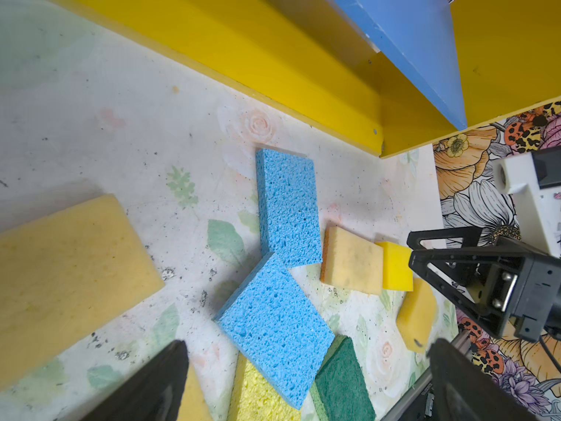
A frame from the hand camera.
Q1. If a scanner read the photo column by column starting from the left, which would it reach first: the light blue sponge at pixel column 273, row 324 or the small bright yellow sponge at pixel column 396, row 254?
A1. The light blue sponge.

Q2. Sweeping sideways from the photo's centre, which direction gets you to the edge without ever passing the small bright yellow sponge at pixel column 396, row 254, left or right?
A2. Left.

Q3. Would a student be correct in claiming the camera is closer to the light blue sponge at pixel column 273, row 324 than to the small bright yellow sponge at pixel column 396, row 254?
A3. Yes.

